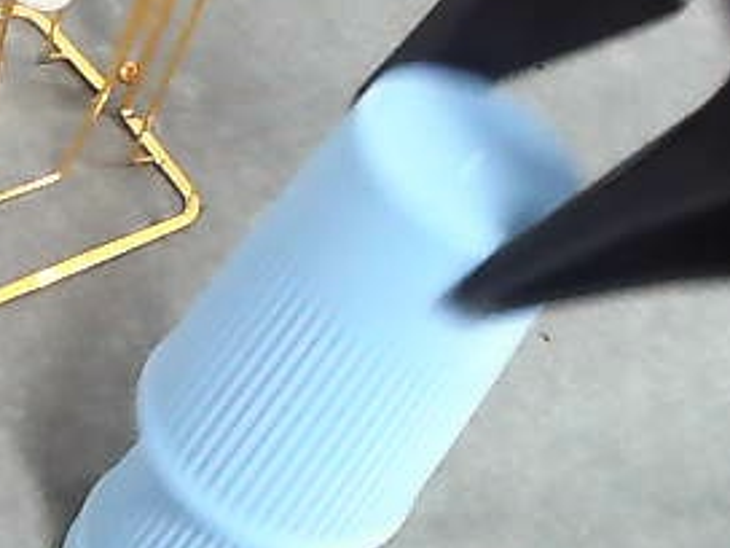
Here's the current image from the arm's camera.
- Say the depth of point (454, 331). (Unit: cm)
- Roughly 27.4 centimeters.
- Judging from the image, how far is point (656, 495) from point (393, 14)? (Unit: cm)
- It comes to 28.5 centimeters.
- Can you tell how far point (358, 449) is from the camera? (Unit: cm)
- Maybe 29.5 centimeters.
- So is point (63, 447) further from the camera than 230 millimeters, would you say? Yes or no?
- yes
